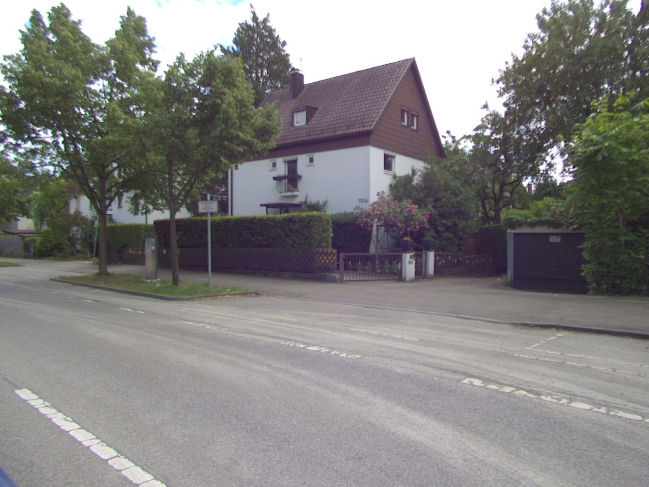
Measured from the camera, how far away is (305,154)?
24.2 metres

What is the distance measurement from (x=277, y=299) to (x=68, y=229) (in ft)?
91.4

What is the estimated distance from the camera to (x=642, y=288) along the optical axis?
37.1ft

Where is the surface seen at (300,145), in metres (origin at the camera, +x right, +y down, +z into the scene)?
(-1.25, -5.00, 24.34)

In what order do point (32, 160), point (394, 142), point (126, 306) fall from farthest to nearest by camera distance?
point (394, 142) > point (32, 160) > point (126, 306)

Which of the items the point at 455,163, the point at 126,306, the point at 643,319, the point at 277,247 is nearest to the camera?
the point at 643,319

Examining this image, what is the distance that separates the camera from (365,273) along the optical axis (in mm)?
19421

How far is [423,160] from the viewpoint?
73.9ft

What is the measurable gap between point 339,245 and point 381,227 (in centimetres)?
202

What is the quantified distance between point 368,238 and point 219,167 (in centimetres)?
826

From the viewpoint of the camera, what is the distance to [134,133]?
47.2 feet

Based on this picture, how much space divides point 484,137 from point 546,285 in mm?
12154

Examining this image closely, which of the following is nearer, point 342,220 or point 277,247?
point 277,247

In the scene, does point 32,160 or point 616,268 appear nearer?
point 616,268

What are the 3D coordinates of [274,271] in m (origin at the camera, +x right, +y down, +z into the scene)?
(-1.84, 1.00, 17.32)

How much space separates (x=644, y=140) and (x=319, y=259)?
32.7 feet

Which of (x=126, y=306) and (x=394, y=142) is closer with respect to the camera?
(x=126, y=306)

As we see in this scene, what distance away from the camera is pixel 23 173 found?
1978 cm

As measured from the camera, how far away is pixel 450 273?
65.6 feet

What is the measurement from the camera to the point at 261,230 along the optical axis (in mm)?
17899

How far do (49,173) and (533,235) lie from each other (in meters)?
19.1

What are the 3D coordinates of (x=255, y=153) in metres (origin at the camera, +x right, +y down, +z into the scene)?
(-2.22, -2.85, 15.21)

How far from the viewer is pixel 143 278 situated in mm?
18771
